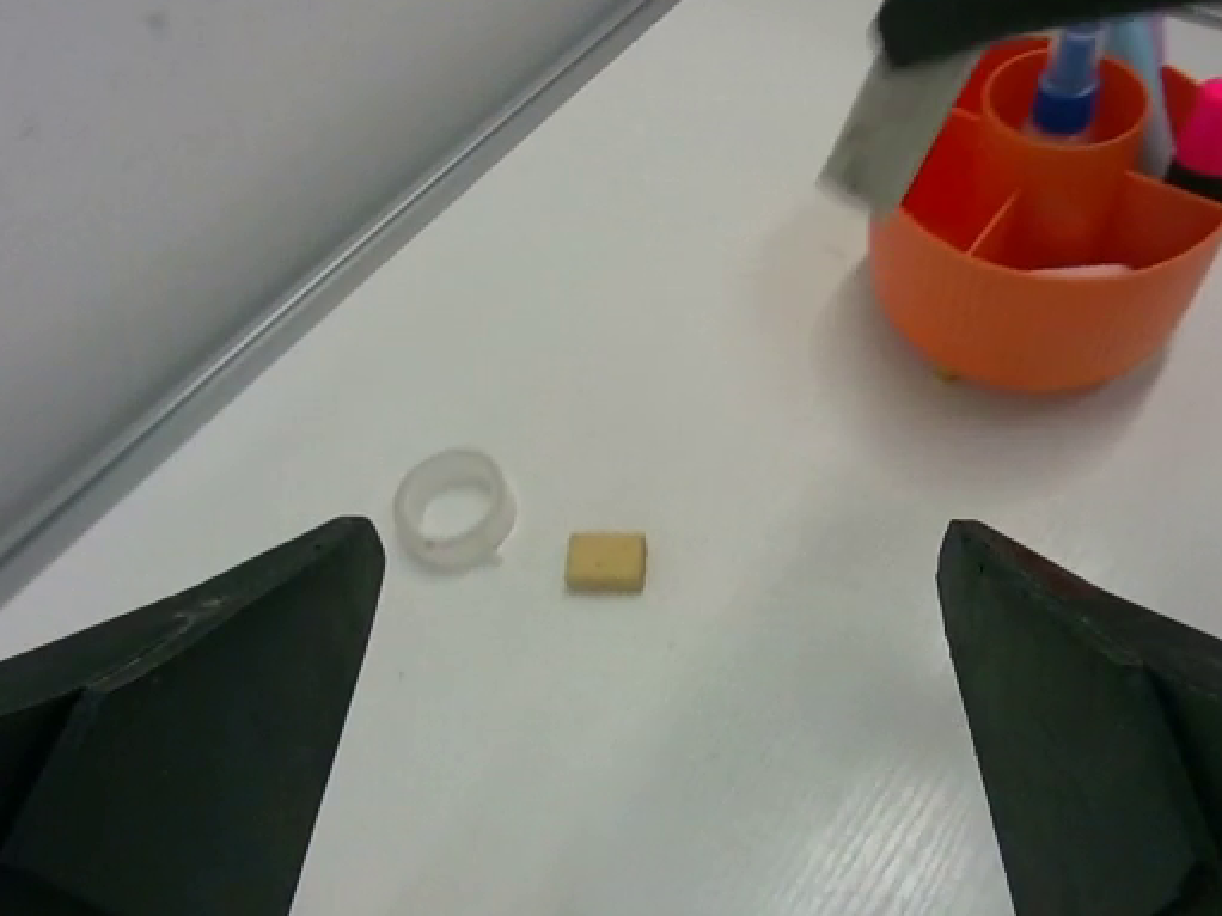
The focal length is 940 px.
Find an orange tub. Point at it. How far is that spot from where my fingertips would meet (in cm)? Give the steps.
Where the fingertips would meet: pixel (653, 538), depth: about 14.9 cm
Orange tub: pixel (1000, 206), depth: about 38.1 cm
Forward = object depth - fingertip depth = 38.1 - 14.9 = 23.2 cm
Right of the fingertips: about 13.3 cm
Down from the fingertips: about -11.0 cm
Straight-line distance = sqrt(forward^2 + right^2 + down^2) = sqrt(23.2^2 + 13.3^2 + (-11.0)^2) = 28.9 cm
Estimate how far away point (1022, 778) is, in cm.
11.3
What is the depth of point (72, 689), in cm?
8.1
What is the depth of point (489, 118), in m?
0.619
